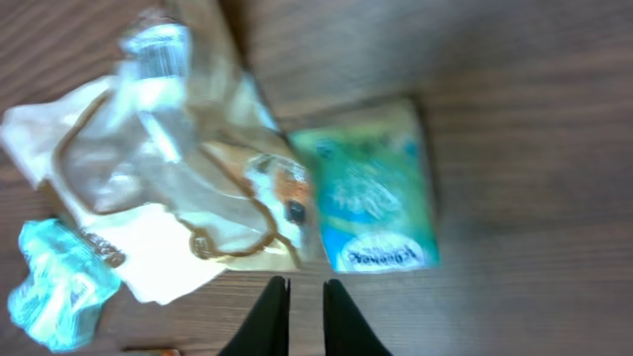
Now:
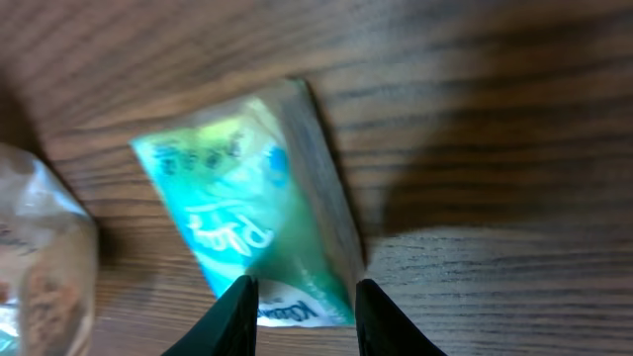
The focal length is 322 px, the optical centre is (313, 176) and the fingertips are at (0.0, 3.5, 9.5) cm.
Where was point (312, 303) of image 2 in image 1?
[414, 246]
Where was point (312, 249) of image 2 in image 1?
[422, 210]
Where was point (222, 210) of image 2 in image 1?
[366, 182]
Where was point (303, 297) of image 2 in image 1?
[409, 243]
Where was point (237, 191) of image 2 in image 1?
[382, 169]
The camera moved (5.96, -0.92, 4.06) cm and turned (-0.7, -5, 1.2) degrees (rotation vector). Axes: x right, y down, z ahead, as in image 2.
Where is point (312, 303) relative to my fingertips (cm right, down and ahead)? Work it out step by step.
Match in image 1: (414, 246)
Lens distortion: small
Corrected for the turn = (414, 246) rotated by (0.7, 5, -1.2) degrees = (447, 242)
Shift in x = 447 - 312 = 135 px
Pixels from centre = 447 - 313 = 134 px
Depth = (focal length * move right - pixels from centre * move ahead) / shift = (322 * 5.96 - 134 * 4.06) / 135 = (1919.12 - 544.04) / 135 = 1375.08 / 135 = 10.2 cm
Right of the camera = (x - centre x) * depth / focal length = (312 - 313) * 10.2 / 322 = 0.0 cm
Down from the camera = (y - centre y) * depth / focal length = (303 - 176) * 10.2 / 322 = 4.0 cm
From the fingertips = (right, down, depth) - fingertips = (0.0, 4.0, 10.2) - (0.0, 3.5, 9.5) = (0.0, 0.5, 0.7) cm
Between the fingers? yes
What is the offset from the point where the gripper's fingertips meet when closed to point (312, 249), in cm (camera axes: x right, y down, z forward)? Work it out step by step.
Match in image 1: (422, 210)
Lens distortion: small
Corrected for the turn = (422, 210) rotated by (0.7, 5, -1.2) degrees = (455, 204)
Shift in x = 455 - 312 = 143 px
Pixels from centre = 455 - 313 = 142 px
Depth = (focal length * move right - pixels from centre * move ahead) / shift = (322 * 5.96 - 142 * 4.06) / 143 = (1919.12 - 576.52) / 143 = 1342.6 / 143 = 9.4 cm
Right of the camera = (x - centre x) * depth / focal length = (312 - 313) * 9.4 / 322 = 0.0 cm
Down from the camera = (y - centre y) * depth / focal length = (249 - 176) * 9.4 / 322 = 2.1 cm
From the fingertips = (right, down, depth) - fingertips = (0.0, 2.1, 9.4) - (0.0, 3.5, 9.5) = (0.0, -1.4, -0.1) cm
Between the fingers? maybe
